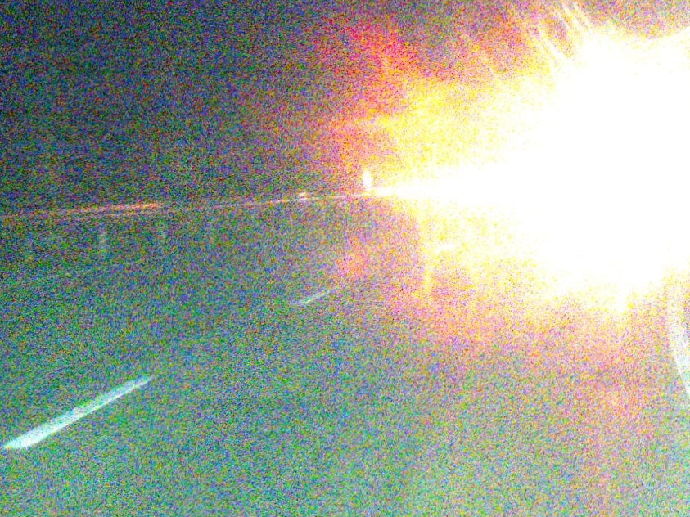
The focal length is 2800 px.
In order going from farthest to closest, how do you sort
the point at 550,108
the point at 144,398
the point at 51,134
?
the point at 51,134
the point at 550,108
the point at 144,398

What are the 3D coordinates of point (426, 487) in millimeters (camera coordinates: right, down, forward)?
(359, 991, 12279)

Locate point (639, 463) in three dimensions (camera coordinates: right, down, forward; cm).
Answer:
(138, 96, 1316)

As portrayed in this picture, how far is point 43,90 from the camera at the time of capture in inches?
1842

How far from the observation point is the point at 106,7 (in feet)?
154

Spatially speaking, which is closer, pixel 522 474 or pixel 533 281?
pixel 522 474

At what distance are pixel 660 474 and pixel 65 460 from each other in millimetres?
2844

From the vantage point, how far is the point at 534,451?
14.0 meters

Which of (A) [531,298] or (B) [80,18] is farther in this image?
(B) [80,18]

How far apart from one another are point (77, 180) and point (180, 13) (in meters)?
13.4

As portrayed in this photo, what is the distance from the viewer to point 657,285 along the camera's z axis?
3116 cm

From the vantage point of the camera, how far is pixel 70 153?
46.8 meters

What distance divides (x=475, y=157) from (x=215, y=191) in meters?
29.3

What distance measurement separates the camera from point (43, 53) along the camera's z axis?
4679 centimetres

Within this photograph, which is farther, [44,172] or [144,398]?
[44,172]

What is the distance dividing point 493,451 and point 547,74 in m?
17.7

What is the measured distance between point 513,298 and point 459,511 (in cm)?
1956

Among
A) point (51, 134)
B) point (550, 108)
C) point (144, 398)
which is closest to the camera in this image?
point (144, 398)

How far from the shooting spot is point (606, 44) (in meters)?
31.1

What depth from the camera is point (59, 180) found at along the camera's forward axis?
154ft

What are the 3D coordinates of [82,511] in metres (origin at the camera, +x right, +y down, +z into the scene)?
(-1.10, 1.05, 11.85)

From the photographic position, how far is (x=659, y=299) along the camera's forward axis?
31044 mm

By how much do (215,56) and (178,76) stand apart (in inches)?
37.1
